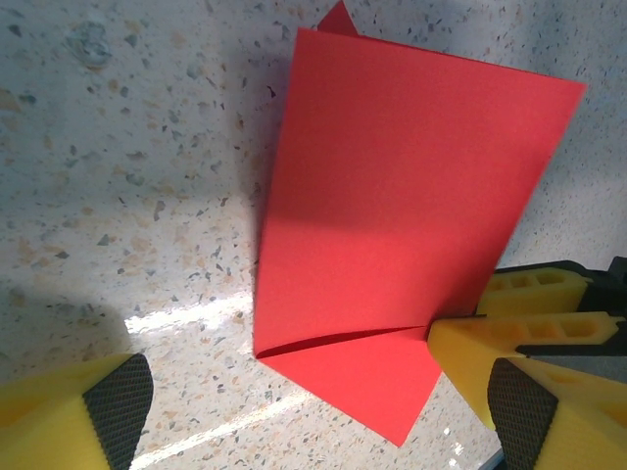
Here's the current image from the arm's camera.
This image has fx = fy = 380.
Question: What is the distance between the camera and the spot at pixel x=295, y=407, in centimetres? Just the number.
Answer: 14.8

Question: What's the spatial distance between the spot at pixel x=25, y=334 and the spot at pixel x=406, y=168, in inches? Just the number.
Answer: 4.1

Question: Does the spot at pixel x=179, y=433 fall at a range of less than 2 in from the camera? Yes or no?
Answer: no

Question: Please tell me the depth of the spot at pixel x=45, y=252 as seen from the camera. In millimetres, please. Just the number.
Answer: 80

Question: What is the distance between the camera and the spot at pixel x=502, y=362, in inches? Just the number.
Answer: 3.4

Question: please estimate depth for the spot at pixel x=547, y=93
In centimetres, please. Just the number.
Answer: 11.4

